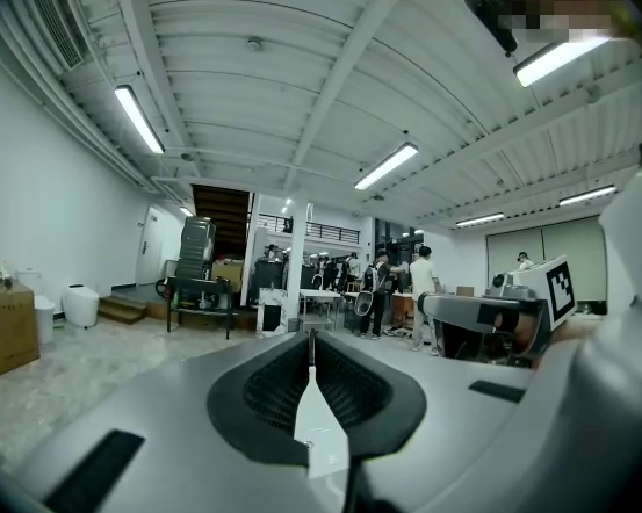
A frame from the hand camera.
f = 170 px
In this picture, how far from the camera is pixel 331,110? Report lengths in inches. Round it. Pixel 331,110 is at a depth of 62 inches.
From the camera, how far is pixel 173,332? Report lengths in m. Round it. The estimated depth of pixel 173,332 from the camera is 2.11 metres.
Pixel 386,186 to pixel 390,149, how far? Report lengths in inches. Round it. The estimated distance from pixel 390,149 to pixel 386,186 is 43 inches.
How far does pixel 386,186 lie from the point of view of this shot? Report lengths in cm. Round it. Along the camera's viewing axis, pixel 386,186 is 319 centimetres out.
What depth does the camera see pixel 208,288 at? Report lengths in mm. From the lens, pixel 208,288 is about 2344 millimetres away.
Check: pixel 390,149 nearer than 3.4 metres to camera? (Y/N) Y
